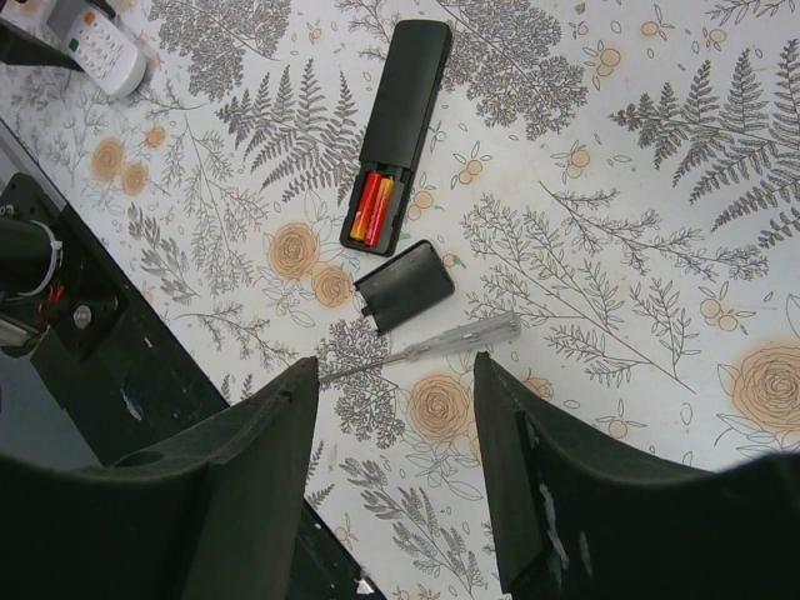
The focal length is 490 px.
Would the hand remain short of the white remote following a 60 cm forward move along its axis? no
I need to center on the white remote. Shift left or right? left
